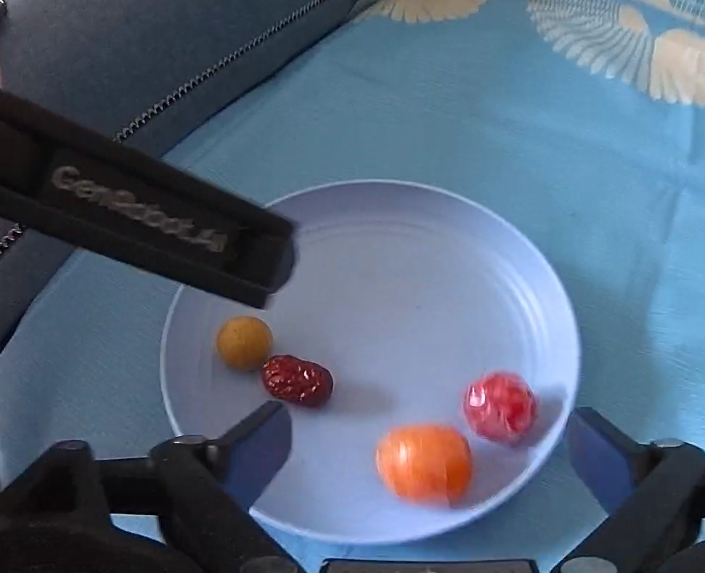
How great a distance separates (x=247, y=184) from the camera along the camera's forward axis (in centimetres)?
33.3

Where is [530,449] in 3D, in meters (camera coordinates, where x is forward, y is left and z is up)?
(0.208, -0.072, -0.068)

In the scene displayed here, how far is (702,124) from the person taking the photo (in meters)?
0.35

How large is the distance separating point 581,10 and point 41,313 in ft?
1.73

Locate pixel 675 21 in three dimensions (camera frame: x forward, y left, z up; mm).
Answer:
(422, -310, 267)

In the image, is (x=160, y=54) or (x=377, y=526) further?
(x=160, y=54)

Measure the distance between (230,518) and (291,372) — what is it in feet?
0.55

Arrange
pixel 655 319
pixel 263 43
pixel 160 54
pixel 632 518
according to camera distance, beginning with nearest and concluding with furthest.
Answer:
pixel 632 518 → pixel 655 319 → pixel 160 54 → pixel 263 43

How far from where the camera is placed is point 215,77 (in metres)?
0.39

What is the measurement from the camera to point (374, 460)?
0.735 feet

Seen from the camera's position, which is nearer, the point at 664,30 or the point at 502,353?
the point at 502,353

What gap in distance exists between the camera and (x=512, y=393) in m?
0.21

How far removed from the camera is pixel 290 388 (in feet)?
0.78

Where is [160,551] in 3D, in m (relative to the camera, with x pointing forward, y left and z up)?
(0.061, 0.026, -0.033)

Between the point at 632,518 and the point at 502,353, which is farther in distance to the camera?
the point at 502,353

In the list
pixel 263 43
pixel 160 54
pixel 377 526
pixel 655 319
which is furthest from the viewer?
pixel 263 43

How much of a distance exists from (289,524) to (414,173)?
0.23 m

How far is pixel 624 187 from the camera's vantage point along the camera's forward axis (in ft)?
1.05

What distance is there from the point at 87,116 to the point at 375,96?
8.17 inches

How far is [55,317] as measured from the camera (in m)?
0.27

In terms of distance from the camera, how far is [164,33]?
0.33 meters

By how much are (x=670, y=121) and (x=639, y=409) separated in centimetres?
25.1

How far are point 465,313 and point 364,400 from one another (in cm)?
6.7
